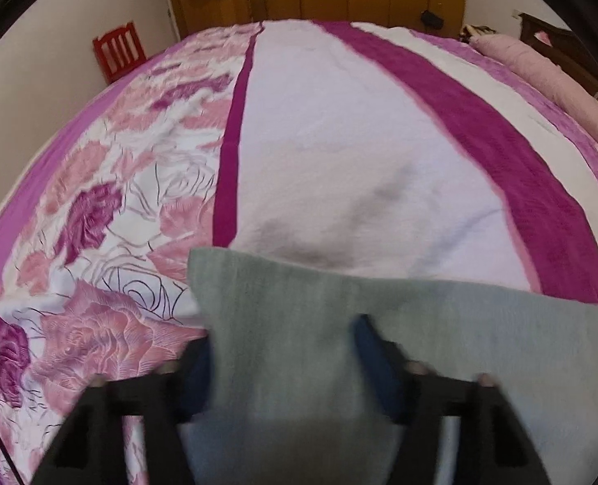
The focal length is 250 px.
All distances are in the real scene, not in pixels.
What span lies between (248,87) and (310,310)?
26.5 centimetres

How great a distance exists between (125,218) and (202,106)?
156mm

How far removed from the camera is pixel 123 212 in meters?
0.14

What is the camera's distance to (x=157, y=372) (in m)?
0.07

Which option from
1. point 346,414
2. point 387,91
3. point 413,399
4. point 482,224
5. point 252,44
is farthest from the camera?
point 252,44

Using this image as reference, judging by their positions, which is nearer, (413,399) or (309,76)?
(413,399)

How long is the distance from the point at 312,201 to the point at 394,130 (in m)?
0.12

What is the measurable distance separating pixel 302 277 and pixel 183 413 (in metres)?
0.08

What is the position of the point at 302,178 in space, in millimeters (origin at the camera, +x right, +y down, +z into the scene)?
(2, -41, 157)

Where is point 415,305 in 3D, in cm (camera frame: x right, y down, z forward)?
(5.8, 3.1, 11.3)

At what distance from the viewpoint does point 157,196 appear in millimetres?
153

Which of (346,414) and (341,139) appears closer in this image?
(346,414)

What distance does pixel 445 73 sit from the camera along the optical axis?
337mm

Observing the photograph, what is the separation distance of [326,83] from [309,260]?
0.24 meters

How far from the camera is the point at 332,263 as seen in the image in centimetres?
12.6

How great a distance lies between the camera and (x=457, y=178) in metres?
0.16

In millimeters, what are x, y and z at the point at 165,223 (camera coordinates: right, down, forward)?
(-83, -13, 140)

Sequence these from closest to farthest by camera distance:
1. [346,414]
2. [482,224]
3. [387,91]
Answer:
[346,414]
[482,224]
[387,91]

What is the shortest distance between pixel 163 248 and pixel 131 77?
609 mm

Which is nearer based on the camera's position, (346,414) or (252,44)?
(346,414)

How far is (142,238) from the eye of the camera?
131 millimetres

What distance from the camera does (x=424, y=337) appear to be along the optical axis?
104mm

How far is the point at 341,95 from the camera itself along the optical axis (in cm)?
23.2
